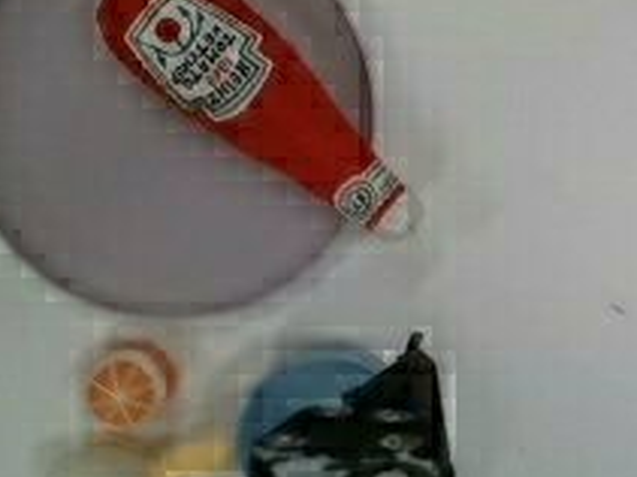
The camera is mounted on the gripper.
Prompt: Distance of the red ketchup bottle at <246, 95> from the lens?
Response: Along the camera's viewing axis, the red ketchup bottle at <246, 95> is 50.2 cm out.

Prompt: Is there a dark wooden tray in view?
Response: no

